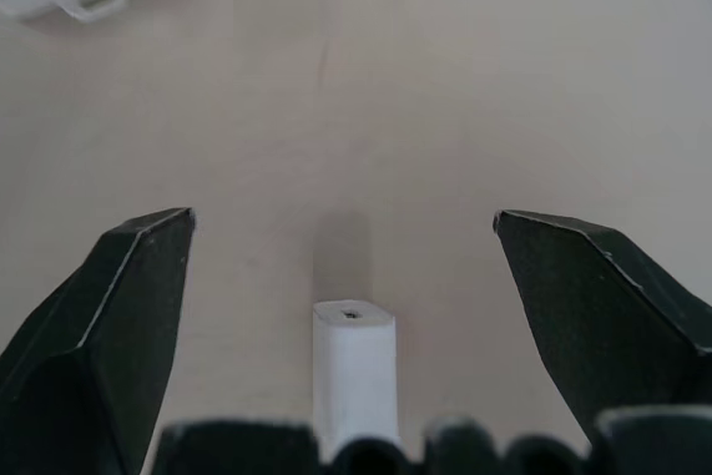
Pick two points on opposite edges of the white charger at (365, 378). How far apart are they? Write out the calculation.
Real size ≈ 2.9 cm
Edge pixels: (313, 380), (395, 377)
Size in pixels = √((395 - 313)² + (380 - 377)²) = 82 px
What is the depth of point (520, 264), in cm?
9.4
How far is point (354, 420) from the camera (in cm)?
15.9
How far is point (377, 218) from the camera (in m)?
0.195
